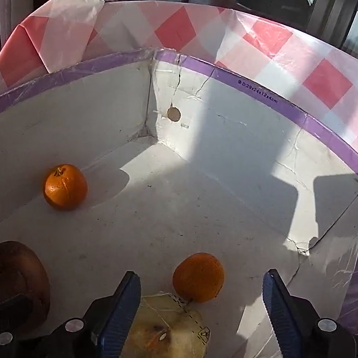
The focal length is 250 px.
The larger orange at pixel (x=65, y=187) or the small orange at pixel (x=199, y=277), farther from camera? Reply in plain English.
The larger orange, it's more distant.
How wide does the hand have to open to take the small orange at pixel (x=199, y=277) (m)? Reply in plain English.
Something like 0.038 m.
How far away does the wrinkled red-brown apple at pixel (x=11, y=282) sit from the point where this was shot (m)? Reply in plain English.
Estimated at 0.122 m.
